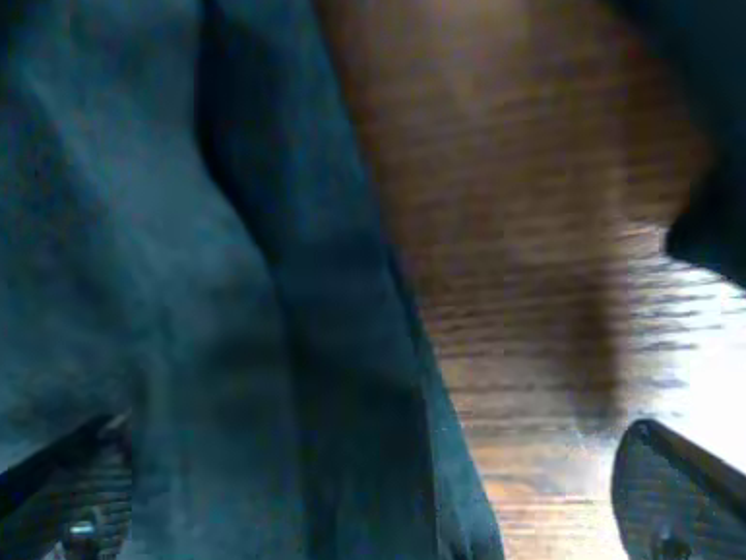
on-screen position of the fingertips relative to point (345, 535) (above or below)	above
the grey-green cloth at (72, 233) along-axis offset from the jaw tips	3.1 centimeters
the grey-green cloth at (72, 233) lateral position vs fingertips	5.5 centimeters left
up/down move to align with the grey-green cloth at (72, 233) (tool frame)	2.1 centimeters up
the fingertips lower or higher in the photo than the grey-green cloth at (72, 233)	lower
